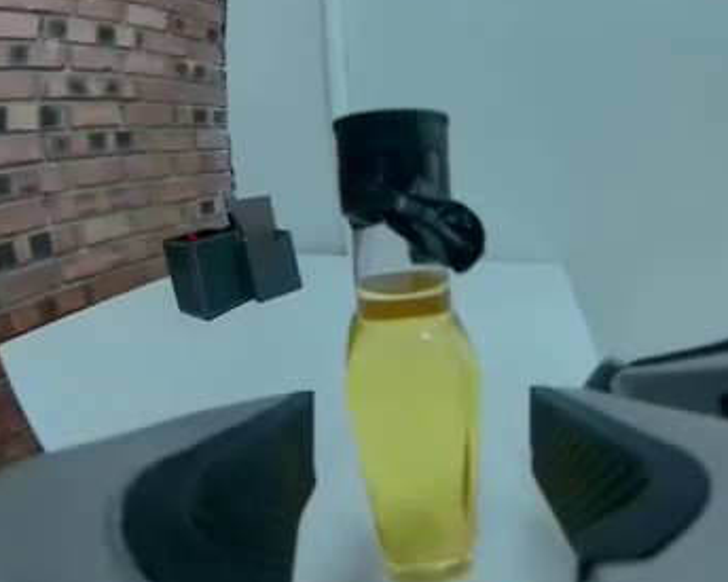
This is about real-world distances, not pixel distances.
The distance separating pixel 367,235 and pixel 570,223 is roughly 529 mm.
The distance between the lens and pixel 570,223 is 468 mm.
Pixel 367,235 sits 84 mm from the camera.
